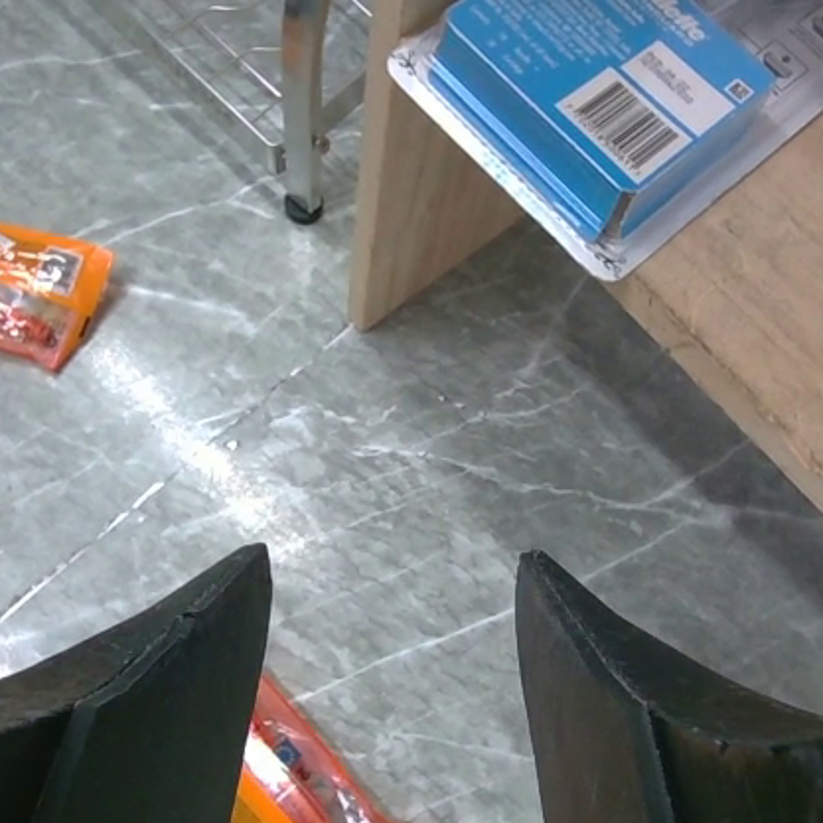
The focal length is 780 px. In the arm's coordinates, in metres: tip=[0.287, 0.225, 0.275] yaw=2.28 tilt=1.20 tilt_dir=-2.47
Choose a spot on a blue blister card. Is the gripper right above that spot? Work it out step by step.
Blue blister card: pixel (608, 99)
Where the gripper would land: (356, 666)
Offset right in the picture ~ 0.063 m
Offset up in the picture ~ 0.145 m
Picture right, in the arm's axes = (cos(yaw), sin(yaw)) = (cos(2.28), sin(2.28)) = (-0.651, 0.759)
Picture up, in the arm's axes = (-sin(yaw), cos(yaw)) = (-0.759, -0.651)
Move = offset right * picture right + offset up * picture up = 0.063 * (-0.651, 0.759) + 0.145 * (-0.759, -0.651) = (-0.151, -0.047) m
Goal = tip + move = (0.287, 0.225) + (-0.151, -0.047) = (0.136, 0.178) m
Length of the move = sqrt((-0.151)**2 + (-0.047)**2) = 0.158 m
Lined up (within 0.02 m)? 0.158 >= 0.02, so no
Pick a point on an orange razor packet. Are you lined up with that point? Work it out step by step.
Orange razor packet: pixel (8, 287)
Where the gripper would land: (356, 666)
Offset right in the picture ~ -0.195 m
Offset up in the picture ~ 0.192 m
Picture right, in the arm's axes = (cos(yaw), sin(yaw)) = (cos(2.28), sin(2.28)) = (-0.651, 0.759)
Picture up, in the arm's axes = (-sin(yaw), cos(yaw)) = (-0.759, -0.651)
Move = offset right * picture right + offset up * picture up = -0.195 * (-0.651, 0.759) + 0.192 * (-0.759, -0.651) = (-0.019, -0.273) m
Goal = tip + move = (0.287, 0.225) + (-0.019, -0.273) = (0.268, -0.048) m
Length of the move = sqrt((-0.019)**2 + (-0.273)**2) = 0.274 m
Lined up (within 0.02 m)? 0.274 >= 0.02, so no
